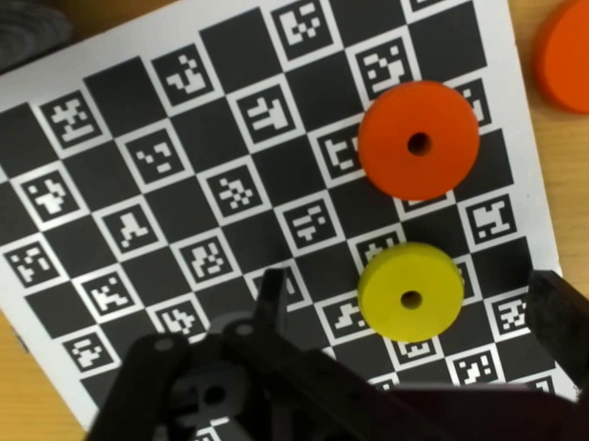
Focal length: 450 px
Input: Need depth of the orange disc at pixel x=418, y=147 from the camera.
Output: 5.6 inches
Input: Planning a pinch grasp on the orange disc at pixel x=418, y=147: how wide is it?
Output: 1.5 inches
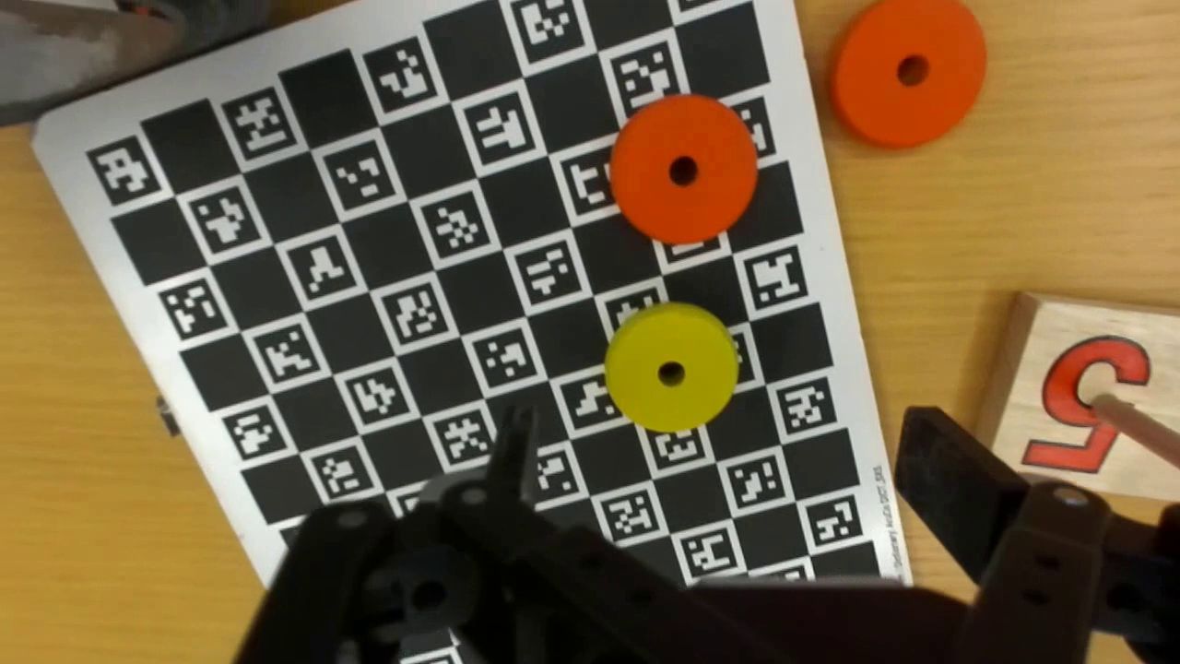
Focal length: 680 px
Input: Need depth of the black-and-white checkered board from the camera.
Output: 7.5 inches
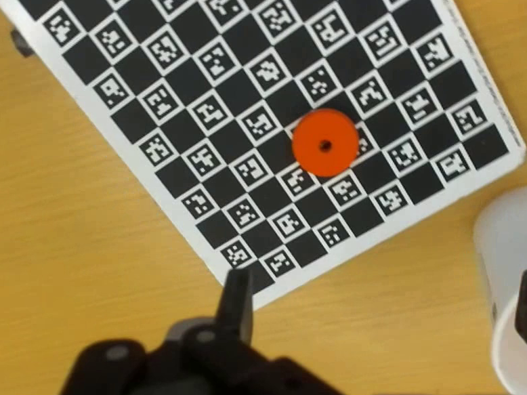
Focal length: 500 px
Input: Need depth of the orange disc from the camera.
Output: 11.0 inches
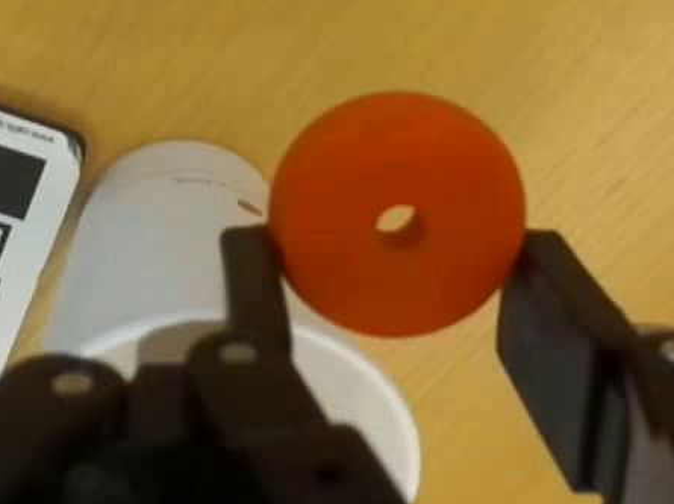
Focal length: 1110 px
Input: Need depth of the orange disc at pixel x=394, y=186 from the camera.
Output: 6.3 inches
